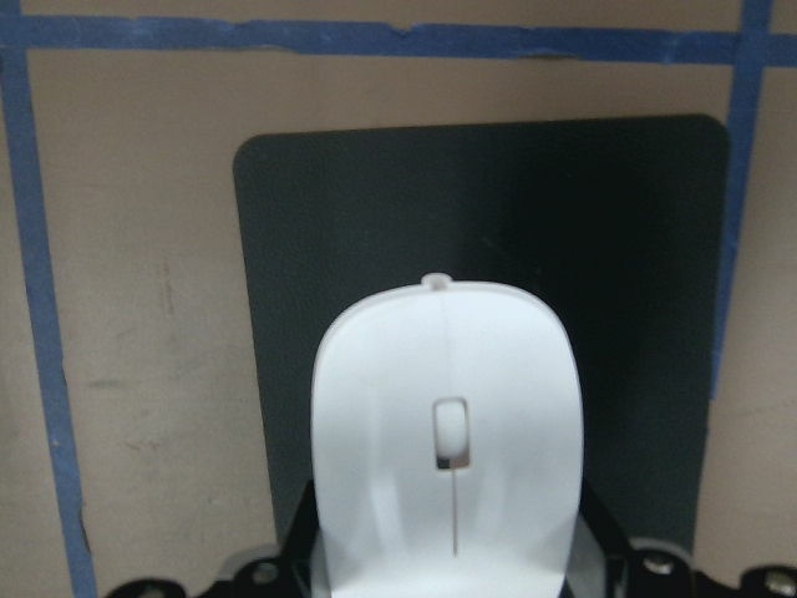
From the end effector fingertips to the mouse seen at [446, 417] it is 4.5 cm.
